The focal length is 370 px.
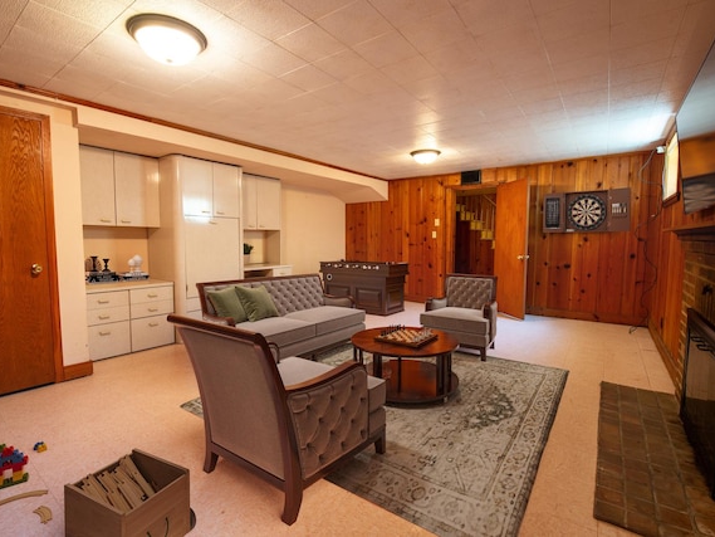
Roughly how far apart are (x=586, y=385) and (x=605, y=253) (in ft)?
10.5

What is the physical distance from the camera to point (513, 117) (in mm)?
3842

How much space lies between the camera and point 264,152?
5.15 metres

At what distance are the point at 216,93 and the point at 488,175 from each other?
4.93 metres

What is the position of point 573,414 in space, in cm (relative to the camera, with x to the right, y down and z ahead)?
(161, 108, 274)

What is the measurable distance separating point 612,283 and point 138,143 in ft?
21.9

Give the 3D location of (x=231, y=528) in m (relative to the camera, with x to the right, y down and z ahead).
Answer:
(-0.57, 1.17, 1.65)

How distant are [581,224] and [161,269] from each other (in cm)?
613

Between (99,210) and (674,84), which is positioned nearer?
(674,84)

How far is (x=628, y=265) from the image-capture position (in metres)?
5.47

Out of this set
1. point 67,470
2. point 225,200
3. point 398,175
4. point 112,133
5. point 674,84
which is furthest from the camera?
point 398,175

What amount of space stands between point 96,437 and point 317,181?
202 inches

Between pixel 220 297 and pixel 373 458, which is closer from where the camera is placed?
pixel 373 458

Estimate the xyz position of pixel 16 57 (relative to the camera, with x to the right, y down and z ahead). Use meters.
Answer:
(-2.40, -1.49, 2.57)

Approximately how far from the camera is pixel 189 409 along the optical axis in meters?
2.81

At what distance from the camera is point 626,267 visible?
216 inches

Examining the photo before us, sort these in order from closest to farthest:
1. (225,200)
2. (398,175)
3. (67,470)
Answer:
(67,470) < (225,200) < (398,175)

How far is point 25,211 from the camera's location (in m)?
3.10

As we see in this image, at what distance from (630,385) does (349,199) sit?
609 cm

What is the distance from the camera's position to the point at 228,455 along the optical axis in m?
1.97

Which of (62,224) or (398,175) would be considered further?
(398,175)

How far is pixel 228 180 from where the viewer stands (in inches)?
198

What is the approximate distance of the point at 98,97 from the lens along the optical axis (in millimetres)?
3283
